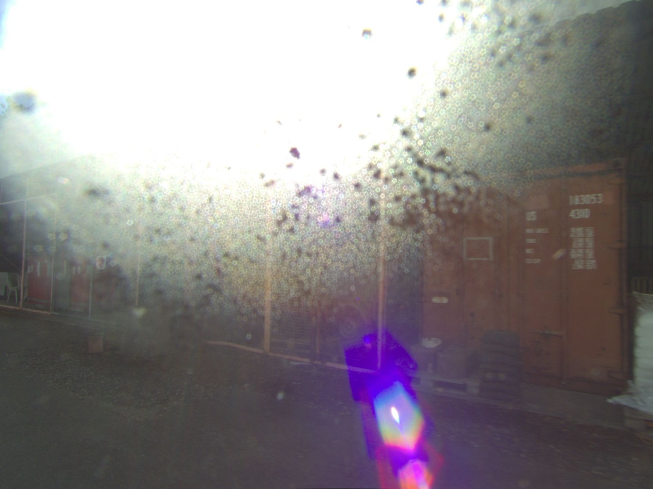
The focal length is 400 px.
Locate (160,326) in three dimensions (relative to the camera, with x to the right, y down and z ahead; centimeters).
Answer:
(-258, 122, 631)

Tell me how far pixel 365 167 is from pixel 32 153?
1004 cm

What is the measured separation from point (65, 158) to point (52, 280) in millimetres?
3619

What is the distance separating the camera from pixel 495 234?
5123 millimetres

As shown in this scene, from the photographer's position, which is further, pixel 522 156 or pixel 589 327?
pixel 522 156

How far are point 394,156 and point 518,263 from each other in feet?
6.84

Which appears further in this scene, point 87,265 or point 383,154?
point 87,265

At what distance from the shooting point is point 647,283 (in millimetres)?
9933

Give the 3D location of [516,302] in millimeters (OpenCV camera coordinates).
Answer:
(2393, 708, 4957)

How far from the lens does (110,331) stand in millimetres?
8255

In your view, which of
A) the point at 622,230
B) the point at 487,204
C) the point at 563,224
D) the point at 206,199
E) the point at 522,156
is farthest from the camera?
the point at 522,156

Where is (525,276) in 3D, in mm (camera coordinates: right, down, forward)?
(2474, 378, 4893)

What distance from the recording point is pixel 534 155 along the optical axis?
11898 mm

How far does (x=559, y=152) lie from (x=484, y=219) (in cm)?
821

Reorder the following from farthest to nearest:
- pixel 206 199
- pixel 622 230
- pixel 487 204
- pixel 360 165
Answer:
pixel 360 165, pixel 206 199, pixel 487 204, pixel 622 230

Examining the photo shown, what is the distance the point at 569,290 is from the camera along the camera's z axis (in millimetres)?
4609

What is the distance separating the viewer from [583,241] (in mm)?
4591

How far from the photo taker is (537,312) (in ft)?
15.7

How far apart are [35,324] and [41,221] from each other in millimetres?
23853

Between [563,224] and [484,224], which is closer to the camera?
[563,224]

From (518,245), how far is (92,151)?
30.6 feet

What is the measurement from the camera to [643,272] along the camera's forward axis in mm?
10044

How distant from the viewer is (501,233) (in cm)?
506
